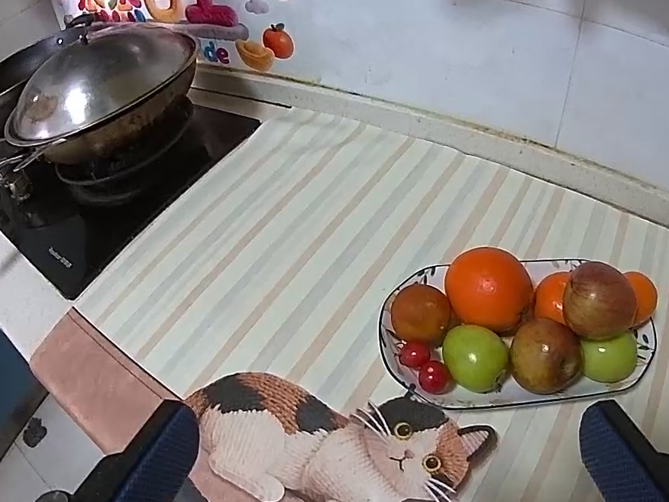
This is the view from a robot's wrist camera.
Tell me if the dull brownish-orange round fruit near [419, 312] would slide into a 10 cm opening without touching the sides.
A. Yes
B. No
A. Yes
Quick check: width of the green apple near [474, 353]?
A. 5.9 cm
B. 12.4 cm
A. 5.9 cm
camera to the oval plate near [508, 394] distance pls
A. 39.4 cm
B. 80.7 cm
A. 39.4 cm
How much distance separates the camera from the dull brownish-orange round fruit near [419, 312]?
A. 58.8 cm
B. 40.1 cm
B. 40.1 cm
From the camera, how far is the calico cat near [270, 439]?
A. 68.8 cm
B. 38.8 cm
B. 38.8 cm
